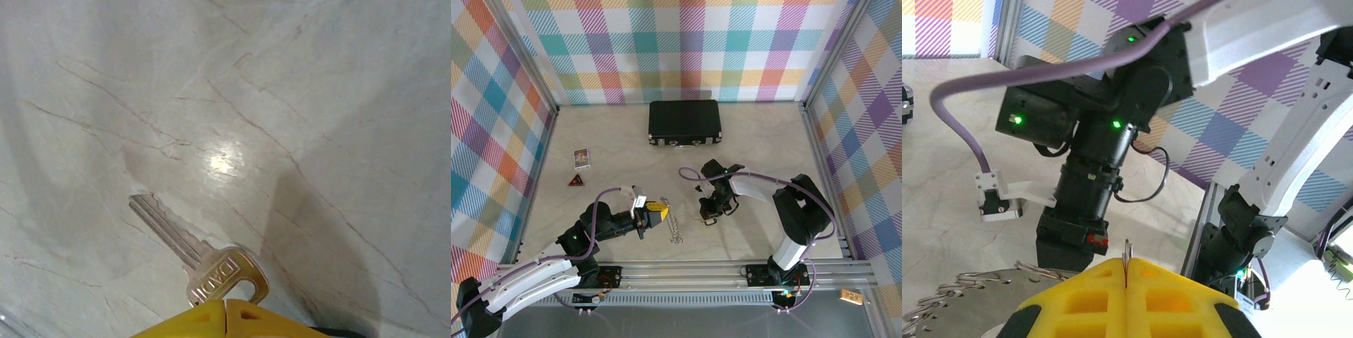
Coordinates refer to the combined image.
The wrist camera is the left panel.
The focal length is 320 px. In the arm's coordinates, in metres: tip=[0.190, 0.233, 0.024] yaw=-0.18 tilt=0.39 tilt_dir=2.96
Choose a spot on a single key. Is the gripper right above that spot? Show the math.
Single key: at (200, 253)
Spot straight below the gripper: (241, 288)
Offset right in the picture ≈ -0.016 m
Offset up in the picture ≈ 0.007 m
Picture right, in the arm's axes = (cos(yaw), sin(yaw)) = (cos(-0.18), sin(-0.18)) = (0.984, -0.179)
Picture up, in the arm's axes = (-sin(yaw), cos(yaw)) = (0.179, 0.984)
Move = offset right * picture right + offset up * picture up = -0.016 * (0.984, -0.179) + 0.007 * (0.179, 0.984) = (-0.014, 0.010) m
New position = tip + move = (0.190, 0.233) + (-0.014, 0.010) = (0.176, 0.243) m
Distance to move = sqrt((-0.014)^2 + 0.010^2) = 0.017 m
Lined up (within 0.02 m)? 0.017 < 0.02, so yes
